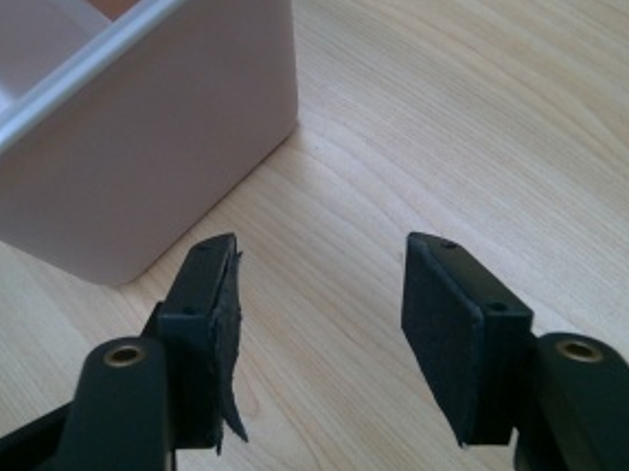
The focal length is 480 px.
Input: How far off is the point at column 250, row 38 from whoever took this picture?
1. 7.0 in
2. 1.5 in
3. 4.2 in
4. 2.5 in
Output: 1. 7.0 in
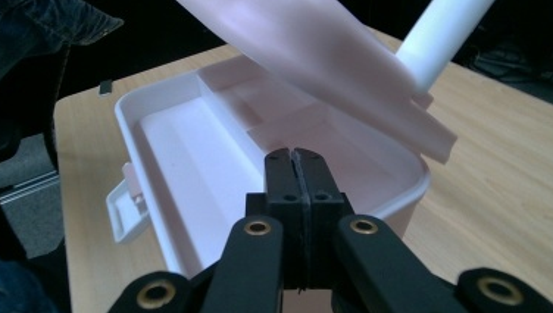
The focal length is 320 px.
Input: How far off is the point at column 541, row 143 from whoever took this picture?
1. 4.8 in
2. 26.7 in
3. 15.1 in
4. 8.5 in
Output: 3. 15.1 in
